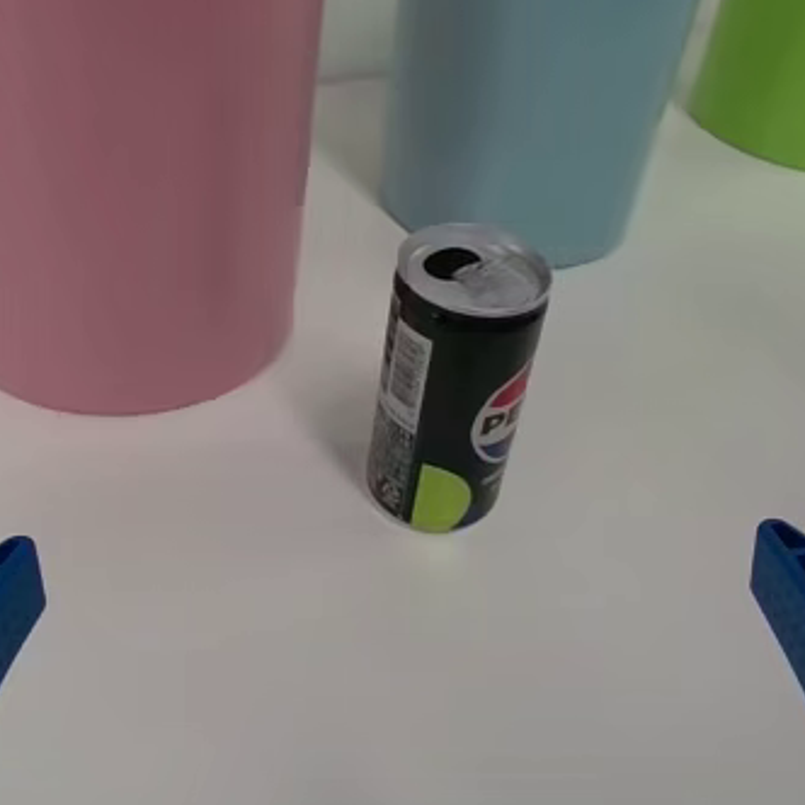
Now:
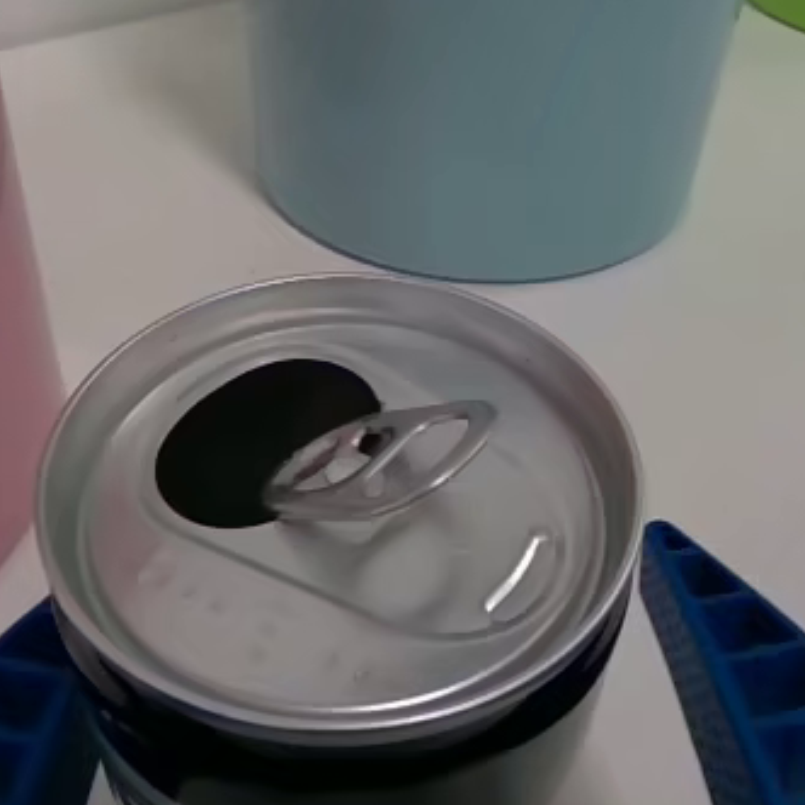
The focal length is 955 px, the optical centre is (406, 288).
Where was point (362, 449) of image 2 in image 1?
[477, 268]
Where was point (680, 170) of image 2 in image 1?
[619, 217]
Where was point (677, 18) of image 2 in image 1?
[619, 138]
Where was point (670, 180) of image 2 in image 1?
[612, 222]
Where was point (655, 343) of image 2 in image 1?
[593, 306]
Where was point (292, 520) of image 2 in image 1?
[461, 281]
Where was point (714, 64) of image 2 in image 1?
[640, 162]
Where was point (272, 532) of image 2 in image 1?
[456, 283]
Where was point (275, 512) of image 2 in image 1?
[456, 279]
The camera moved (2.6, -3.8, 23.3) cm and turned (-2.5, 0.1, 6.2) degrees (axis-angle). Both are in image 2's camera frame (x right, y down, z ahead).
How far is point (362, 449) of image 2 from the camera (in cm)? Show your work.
Same point in image 1: (477, 268)
Lens distortion: small
With the camera's turn undone = (477, 268) rotated by (2.5, -0.1, -6.2) degrees = (471, 219)
Disparity in y = 219 - 449 = -230 px
Pixels from centre = 219 - 288 = -69 px
Depth = (focal length × move down - pixels from centre × move ahead) / disparity = (955 × (-3.8) - (-69) × 23.3) / (-230) = (-3629 - (-1607.7)) / (-230) = -2021.3 / (-230) = 8.8 cm
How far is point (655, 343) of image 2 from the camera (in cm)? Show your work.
Same point in image 1: (593, 306)
Lens distortion: small
With the camera's turn undone = (593, 306) rotated by (2.5, -0.1, -6.2) degrees = (590, 244)
Disparity in y = 244 - 343 = -99 px
Pixels from centre = 244 - 288 = -44 px
Depth = (focal length × move down - pixels from centre × move ahead) / disparity = (955 × (-3.8) - (-44) × 23.3) / (-99) = (-3629 - (-1025.2)) / (-99) = -2603.8 / (-99) = 26.3 cm
